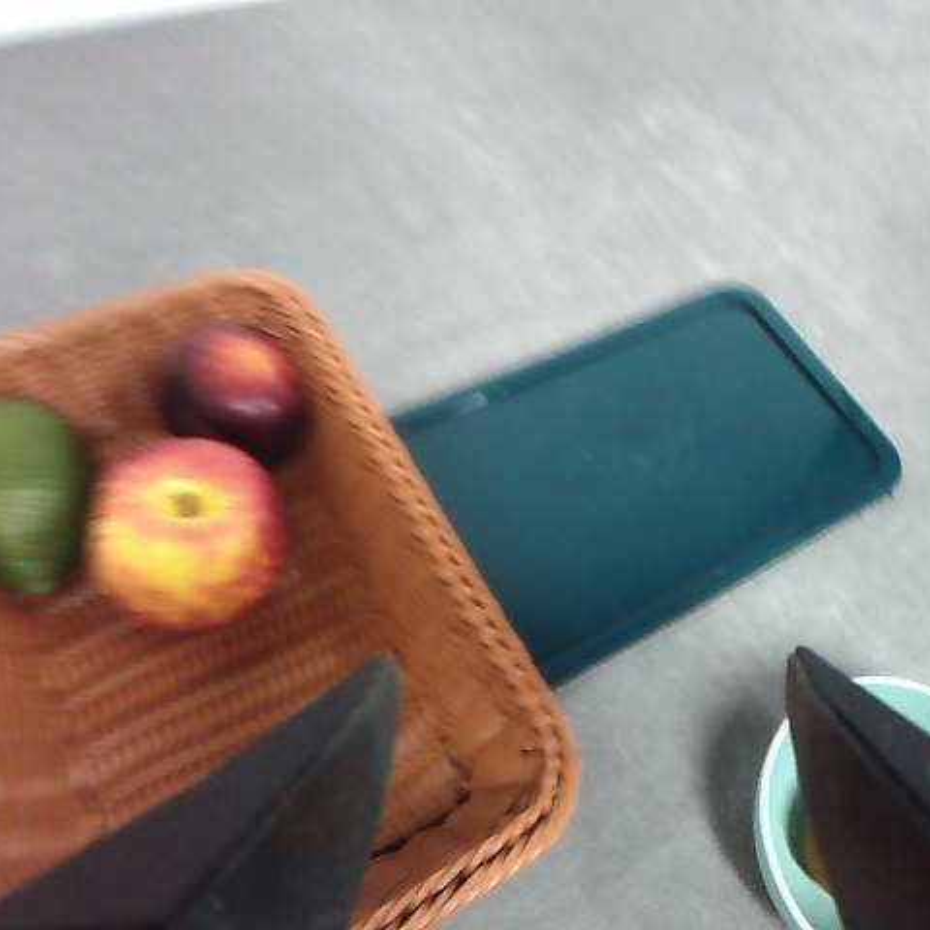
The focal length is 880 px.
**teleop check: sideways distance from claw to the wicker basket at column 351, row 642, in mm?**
Something like 108 millimetres to the left.

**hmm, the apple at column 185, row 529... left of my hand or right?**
Left, no doubt.

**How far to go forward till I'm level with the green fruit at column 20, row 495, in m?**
Close to 0.212 metres.

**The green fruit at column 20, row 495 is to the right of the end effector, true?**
no

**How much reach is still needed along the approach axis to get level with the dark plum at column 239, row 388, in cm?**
That'd be 25.6 centimetres.

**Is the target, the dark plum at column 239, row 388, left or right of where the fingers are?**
Hmm, left.

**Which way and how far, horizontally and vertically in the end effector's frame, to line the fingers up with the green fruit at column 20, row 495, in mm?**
It's 224 millimetres to the left and 60 millimetres down.

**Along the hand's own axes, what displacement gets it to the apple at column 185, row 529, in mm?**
Measured from the fingertips in the gripper's frame, the apple at column 185, row 529 lies 154 millimetres to the left, 67 millimetres down and 196 millimetres forward.

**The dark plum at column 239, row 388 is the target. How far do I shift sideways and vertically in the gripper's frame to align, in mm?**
The sideways and vertical offset from the gripper's axis to the dark plum at column 239, row 388 is 152 millimetres to the left and 29 millimetres down.

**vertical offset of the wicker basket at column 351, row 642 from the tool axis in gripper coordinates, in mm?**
The gripper should go 137 millimetres down.

